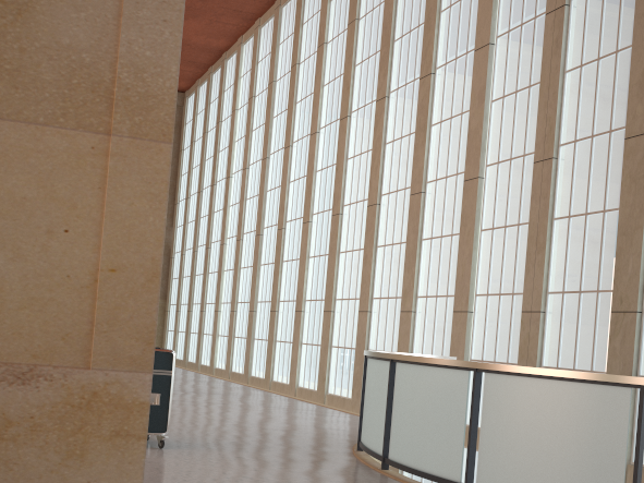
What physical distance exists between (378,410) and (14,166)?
8.21 meters

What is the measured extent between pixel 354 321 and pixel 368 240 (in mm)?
2840

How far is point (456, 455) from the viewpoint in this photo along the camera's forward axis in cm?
1233

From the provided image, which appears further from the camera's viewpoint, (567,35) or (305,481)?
(567,35)

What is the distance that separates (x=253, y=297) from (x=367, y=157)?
12859 mm

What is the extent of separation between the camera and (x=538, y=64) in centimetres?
2356

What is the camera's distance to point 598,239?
2044 cm

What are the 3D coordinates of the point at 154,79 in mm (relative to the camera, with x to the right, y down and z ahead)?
(-1499, -1442, 8724)

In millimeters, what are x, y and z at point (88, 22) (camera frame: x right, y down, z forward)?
(-2044, -1909, 8587)

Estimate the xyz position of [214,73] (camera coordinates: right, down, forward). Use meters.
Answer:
(-6.28, -9.70, 56.90)

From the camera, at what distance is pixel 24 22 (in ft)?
27.6

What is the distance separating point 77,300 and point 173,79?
7.10ft

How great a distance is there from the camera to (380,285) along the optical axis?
30786 millimetres

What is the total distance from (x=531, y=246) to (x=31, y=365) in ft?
53.0

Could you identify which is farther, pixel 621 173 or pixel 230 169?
pixel 230 169

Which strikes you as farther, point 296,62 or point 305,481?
point 296,62

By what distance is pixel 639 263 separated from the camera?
18.9 metres

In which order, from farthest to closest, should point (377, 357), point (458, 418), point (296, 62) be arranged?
point (296, 62) → point (377, 357) → point (458, 418)

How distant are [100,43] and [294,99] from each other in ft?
108

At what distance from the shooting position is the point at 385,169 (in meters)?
31.6

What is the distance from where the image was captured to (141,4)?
28.7 ft

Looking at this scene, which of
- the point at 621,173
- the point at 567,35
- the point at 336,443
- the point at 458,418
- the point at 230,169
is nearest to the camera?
the point at 458,418

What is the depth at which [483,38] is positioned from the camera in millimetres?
26065
